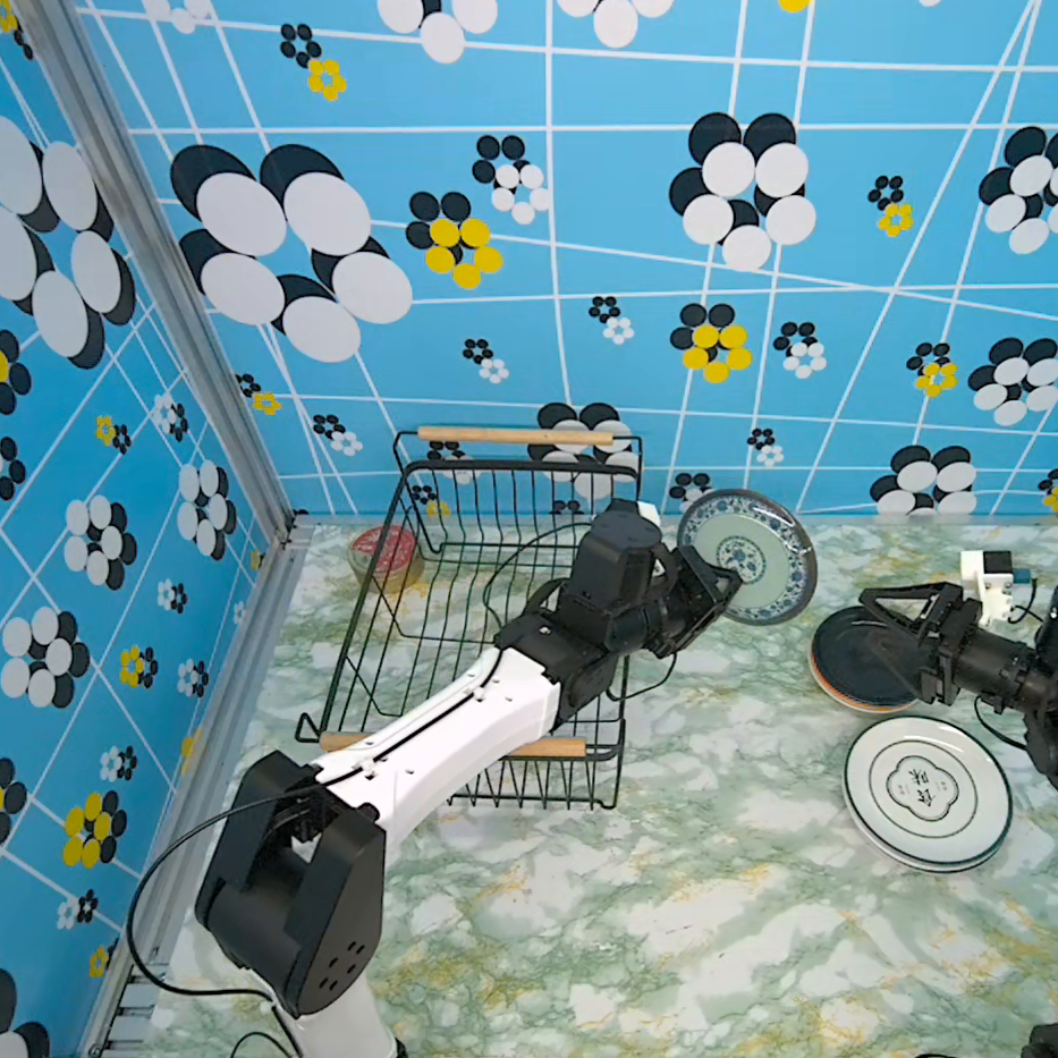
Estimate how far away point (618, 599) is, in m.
0.66
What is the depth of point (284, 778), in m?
0.47
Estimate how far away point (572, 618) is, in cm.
66.4
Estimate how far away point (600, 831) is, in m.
0.93
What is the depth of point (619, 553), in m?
0.63
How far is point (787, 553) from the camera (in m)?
0.85
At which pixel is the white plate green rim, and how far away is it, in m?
(924, 792), 0.923 m
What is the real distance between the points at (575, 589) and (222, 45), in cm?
63.8
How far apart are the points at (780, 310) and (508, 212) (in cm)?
34.2
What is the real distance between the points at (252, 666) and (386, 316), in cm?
48.1
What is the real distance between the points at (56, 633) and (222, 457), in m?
0.39
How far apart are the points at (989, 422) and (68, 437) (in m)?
1.08
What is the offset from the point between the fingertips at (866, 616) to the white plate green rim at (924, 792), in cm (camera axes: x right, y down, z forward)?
9.4, 19.7, 10.5
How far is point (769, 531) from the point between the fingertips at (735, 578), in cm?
6.9
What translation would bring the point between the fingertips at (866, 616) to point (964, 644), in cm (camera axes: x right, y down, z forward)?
6.4, 2.3, -7.8
